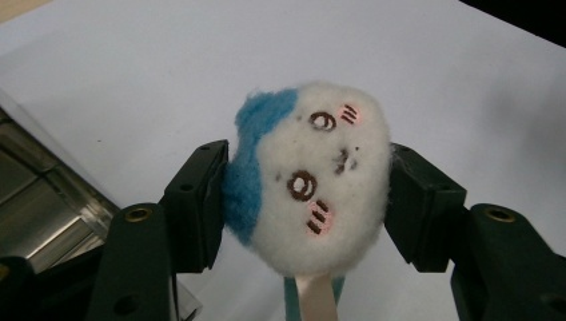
Q: What is the depth value of the small white plush toy at pixel (314, 178)?
A) 350 mm B) 69 mm C) 118 mm D) 204 mm
A: B
Q: camera to point (443, 234) distance pls
A) 137 mm B) 72 mm
A: B
Q: What's the depth to point (529, 66)?
A) 525 mm B) 959 mm C) 287 mm D) 1753 mm
A: C
Q: For point (423, 133) and point (139, 145), which is farther from the camera?
A) point (139, 145) B) point (423, 133)
A: B
Q: Which is nearest the camera out of point (132, 82) and point (375, 277)?
A) point (132, 82) B) point (375, 277)
A: B
Q: Find the distance between point (299, 134) and the camera.
A) 72 mm B) 42 mm
A: A
